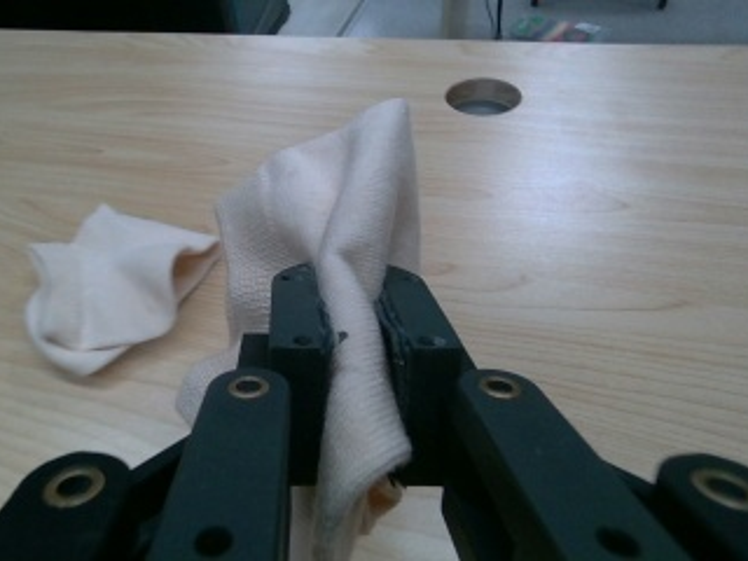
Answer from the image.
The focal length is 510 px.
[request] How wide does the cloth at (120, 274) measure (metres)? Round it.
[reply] 0.09 m.
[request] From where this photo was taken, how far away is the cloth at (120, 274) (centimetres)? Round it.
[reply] 25 cm.
